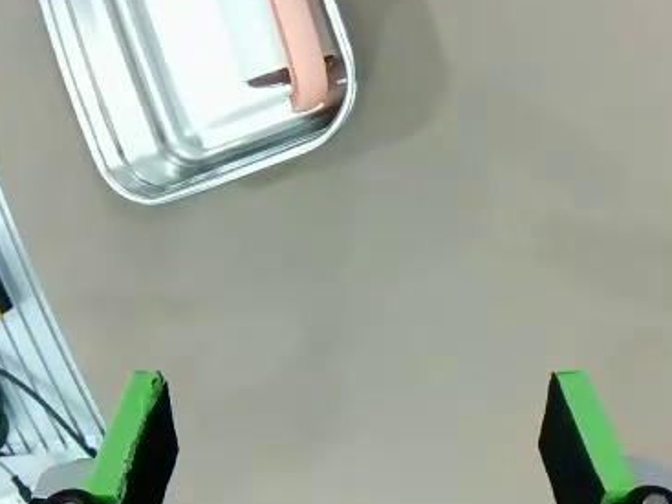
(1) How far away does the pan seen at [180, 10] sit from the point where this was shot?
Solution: Somewhere near 31.3 cm.
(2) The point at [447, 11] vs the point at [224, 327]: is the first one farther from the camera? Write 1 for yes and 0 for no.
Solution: 0
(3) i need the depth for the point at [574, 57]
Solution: It's 27.6 cm away.
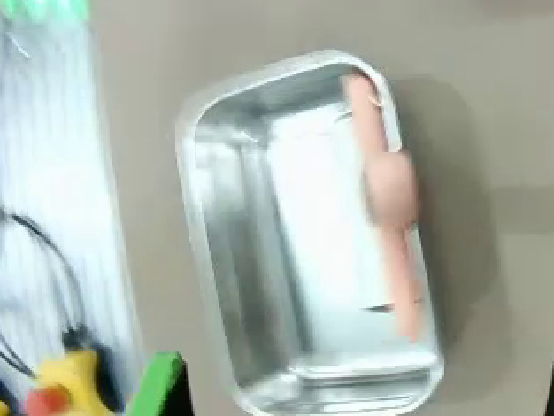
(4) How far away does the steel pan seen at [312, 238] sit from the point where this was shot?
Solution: Somewhere near 39.1 cm.
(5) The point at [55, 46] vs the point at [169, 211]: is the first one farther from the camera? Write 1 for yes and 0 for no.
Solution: 1
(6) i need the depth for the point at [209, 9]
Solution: It's 42.5 cm away.
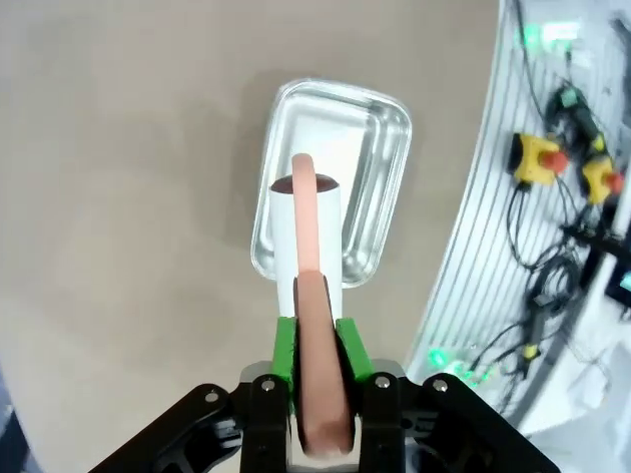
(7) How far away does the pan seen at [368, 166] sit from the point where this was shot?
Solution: Somewhere near 38.1 cm.
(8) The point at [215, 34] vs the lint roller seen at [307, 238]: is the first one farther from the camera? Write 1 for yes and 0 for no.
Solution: 1
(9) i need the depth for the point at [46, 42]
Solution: It's 26.2 cm away.
